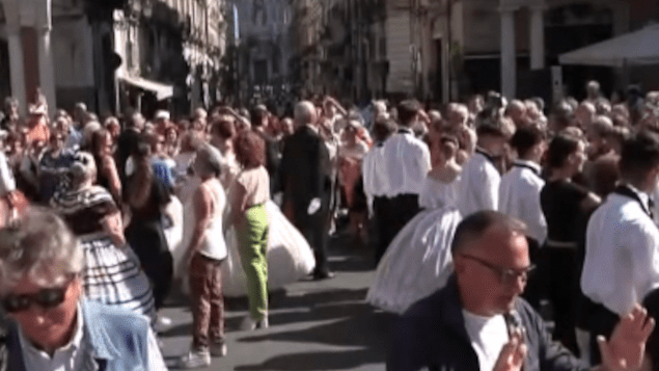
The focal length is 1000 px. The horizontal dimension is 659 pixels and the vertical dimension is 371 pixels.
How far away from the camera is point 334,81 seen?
62.4m

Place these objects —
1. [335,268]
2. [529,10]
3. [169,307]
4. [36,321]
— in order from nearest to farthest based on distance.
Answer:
1. [36,321]
2. [169,307]
3. [335,268]
4. [529,10]

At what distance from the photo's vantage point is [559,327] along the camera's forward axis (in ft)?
21.1

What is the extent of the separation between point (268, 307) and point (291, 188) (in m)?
1.49

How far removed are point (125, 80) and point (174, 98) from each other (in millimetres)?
16042

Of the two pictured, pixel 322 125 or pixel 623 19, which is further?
pixel 623 19

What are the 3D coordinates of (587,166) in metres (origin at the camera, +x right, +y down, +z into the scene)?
(1.59, -0.12, 6.37)

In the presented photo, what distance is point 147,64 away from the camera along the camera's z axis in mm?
38513

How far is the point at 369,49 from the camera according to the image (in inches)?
1635

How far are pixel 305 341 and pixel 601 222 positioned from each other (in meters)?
3.79

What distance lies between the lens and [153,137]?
1020 cm

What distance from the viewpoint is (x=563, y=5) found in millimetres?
24417

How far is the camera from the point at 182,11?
5616 cm

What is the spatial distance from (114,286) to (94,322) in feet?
5.45

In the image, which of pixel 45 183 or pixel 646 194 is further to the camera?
pixel 45 183

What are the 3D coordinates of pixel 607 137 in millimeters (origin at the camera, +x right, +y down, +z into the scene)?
(2022, -354, 7537)

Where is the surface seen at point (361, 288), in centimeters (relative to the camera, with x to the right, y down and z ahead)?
(31, 102, 1007)

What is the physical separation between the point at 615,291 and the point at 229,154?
16.6ft

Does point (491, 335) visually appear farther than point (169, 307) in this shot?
No

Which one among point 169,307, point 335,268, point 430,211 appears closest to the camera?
point 430,211

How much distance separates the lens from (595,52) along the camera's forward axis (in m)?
17.1

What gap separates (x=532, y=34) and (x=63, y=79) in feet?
35.7

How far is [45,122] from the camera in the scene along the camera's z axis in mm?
13984
